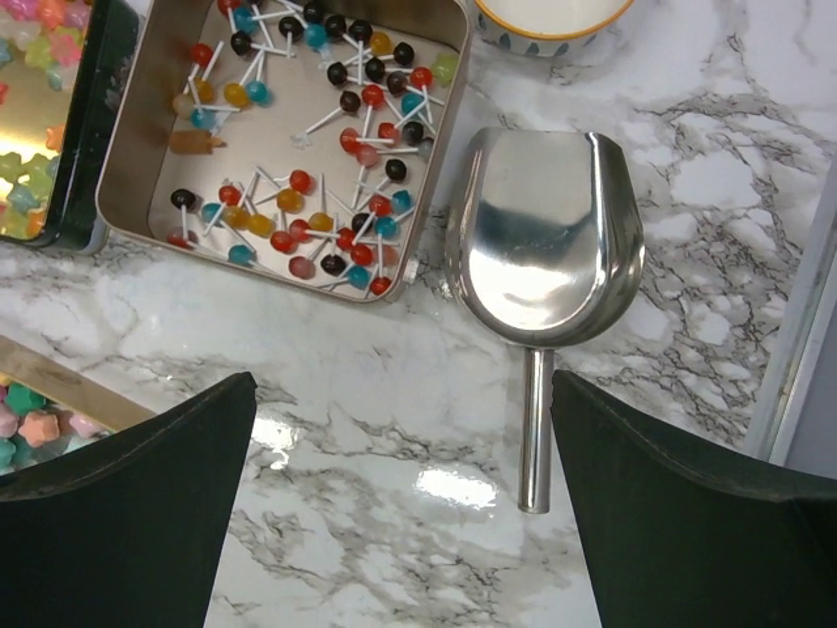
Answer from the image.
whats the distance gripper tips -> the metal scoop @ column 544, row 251 7.8 inches.
